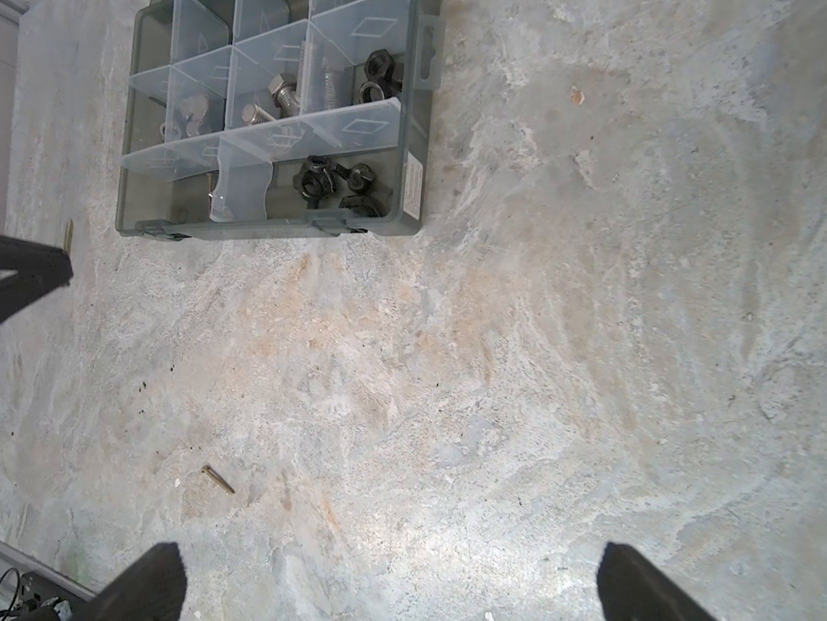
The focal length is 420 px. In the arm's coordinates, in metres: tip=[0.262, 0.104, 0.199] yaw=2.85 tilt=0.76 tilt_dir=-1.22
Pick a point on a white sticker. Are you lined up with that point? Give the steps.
White sticker: pixel (411, 198)
Where the gripper would land, going straight down: (536, 446)
Offset right in the picture ≈ -0.064 m
Offset up in the picture ≈ 0.145 m
Picture right, in the arm's axes = (cos(yaw), sin(yaw)) = (cos(2.85), sin(2.85)) = (-0.958, 0.287)
Picture up, in the arm's axes = (-sin(yaw), cos(yaw)) = (-0.287, -0.958)
Move = offset right * picture right + offset up * picture up = -0.064 * (-0.958, 0.287) + 0.145 * (-0.287, -0.958) = (0.020, -0.157) m
New position = tip + move = (0.262, 0.104) + (0.020, -0.157) = (0.282, -0.053) m
Length of the move = sqrt(0.020^2 + (-0.157)^2) = 0.158 m
Lined up (within 0.02 m)? 0.158 >= 0.02, so no
